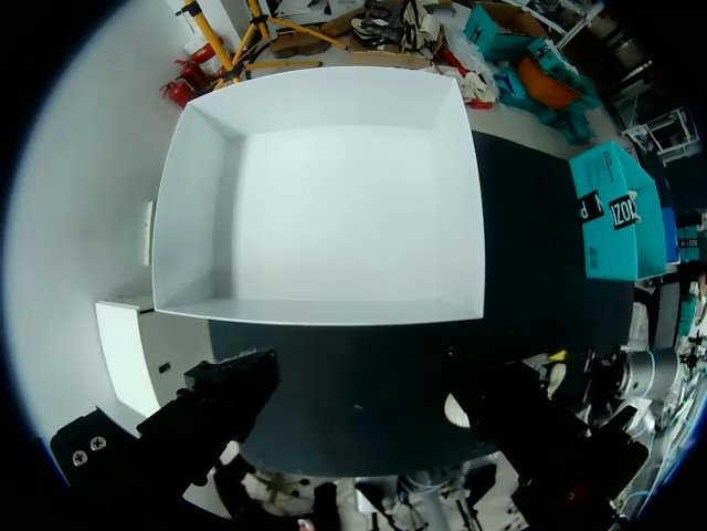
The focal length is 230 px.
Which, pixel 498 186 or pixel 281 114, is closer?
pixel 281 114

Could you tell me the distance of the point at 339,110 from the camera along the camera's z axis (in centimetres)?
29.9

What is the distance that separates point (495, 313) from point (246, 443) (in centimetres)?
55.1

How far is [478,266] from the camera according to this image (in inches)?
8.37

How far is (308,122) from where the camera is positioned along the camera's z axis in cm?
32.6

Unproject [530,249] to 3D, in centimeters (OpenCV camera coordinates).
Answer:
(31.6, -4.1, 34.6)

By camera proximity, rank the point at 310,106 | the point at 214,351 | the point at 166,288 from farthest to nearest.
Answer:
the point at 214,351, the point at 310,106, the point at 166,288

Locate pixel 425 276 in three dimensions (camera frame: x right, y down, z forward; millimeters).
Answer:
(100, 7, 346)

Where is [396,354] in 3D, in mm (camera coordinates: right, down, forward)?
(57, 129, 346)

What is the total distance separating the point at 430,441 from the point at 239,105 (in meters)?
0.671

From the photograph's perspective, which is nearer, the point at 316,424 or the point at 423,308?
the point at 423,308

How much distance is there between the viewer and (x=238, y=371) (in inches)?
2.85

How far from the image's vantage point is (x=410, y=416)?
34.8 centimetres

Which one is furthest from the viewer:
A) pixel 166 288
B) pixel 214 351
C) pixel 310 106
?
pixel 214 351

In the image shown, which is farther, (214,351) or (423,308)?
(214,351)

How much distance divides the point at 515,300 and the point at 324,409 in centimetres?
38.5

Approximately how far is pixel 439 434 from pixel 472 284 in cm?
32.3

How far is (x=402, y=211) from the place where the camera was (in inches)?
13.56

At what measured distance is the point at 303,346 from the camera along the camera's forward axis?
0.345 metres

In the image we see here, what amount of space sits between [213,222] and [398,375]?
1.317ft

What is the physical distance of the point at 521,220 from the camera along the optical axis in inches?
13.61

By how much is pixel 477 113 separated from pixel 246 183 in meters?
1.382

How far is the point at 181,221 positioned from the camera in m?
0.255
